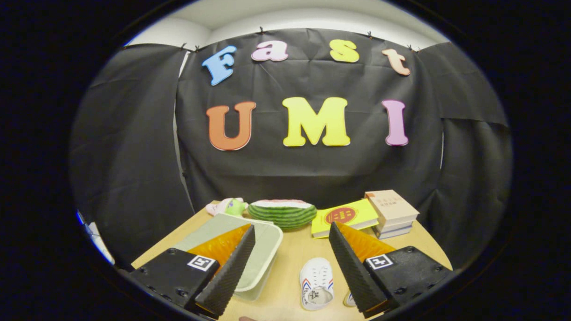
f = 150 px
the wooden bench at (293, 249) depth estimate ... 47.5 centimeters
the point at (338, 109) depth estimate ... 69.6 centimeters
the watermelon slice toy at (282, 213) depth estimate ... 54.8 centimeters
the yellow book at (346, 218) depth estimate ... 52.5 centimeters
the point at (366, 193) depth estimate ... 62.6 centimeters
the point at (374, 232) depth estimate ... 48.1 centimeters
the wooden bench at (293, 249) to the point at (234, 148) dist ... 66.3 centimeters
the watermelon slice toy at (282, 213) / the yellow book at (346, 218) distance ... 25.7 centimeters
